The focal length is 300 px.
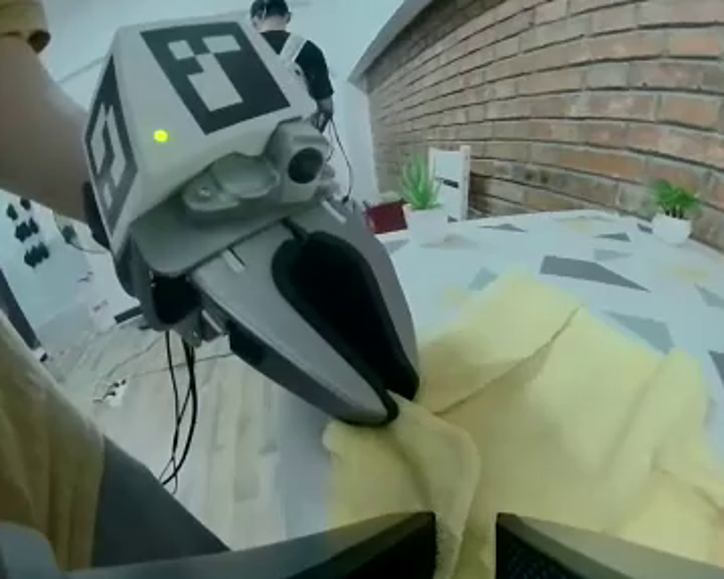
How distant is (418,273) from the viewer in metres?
0.322

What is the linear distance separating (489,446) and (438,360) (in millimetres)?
67

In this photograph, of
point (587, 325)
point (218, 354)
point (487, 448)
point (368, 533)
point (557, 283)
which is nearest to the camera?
point (368, 533)

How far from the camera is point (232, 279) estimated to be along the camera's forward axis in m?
0.126

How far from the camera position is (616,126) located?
0.440m

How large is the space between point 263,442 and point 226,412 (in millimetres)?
306

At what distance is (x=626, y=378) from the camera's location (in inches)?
4.83

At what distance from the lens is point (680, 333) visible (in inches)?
5.86

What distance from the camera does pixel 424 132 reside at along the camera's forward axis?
55.00 inches

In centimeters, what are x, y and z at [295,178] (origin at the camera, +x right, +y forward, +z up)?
(-3.1, 14.6, 5.0)

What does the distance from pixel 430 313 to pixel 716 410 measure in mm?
217

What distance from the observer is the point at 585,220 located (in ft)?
1.445

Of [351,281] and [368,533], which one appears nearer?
[368,533]

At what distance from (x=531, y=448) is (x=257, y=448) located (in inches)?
47.21

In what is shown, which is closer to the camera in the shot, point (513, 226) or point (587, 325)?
point (587, 325)

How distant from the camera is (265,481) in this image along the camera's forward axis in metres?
0.938

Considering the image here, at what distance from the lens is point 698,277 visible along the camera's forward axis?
21.9cm

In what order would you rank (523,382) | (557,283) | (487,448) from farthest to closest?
(557,283) → (523,382) → (487,448)

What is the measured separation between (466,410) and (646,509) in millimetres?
99

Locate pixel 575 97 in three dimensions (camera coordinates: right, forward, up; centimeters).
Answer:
(41.3, 52.5, 44.9)

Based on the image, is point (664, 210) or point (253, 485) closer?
point (664, 210)

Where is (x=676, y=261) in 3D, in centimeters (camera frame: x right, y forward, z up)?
(39.1, 26.2, 6.6)

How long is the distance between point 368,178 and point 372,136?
0.332m
